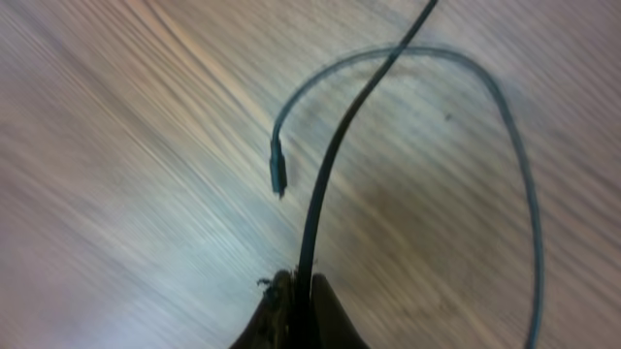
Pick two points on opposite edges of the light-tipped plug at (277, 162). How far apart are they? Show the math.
Physical size ≈ 4.0 cm
Opposite edges: (275, 143), (281, 197)
Size in pixels = √((281 - 275)² + (197 - 143)²) = 54 px
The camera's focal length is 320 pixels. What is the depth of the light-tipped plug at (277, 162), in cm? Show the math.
Depth = focal length × physical size / size in pixels = 320 × 4.0 / 54 = 23.7 cm
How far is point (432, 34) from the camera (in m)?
0.201
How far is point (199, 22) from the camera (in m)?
0.225
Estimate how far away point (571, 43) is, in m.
0.189
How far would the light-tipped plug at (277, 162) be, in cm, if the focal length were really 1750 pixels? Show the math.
Depth = focal length × physical size / size in pixels = 1750 × 4.0 / 54 = 129.6 cm
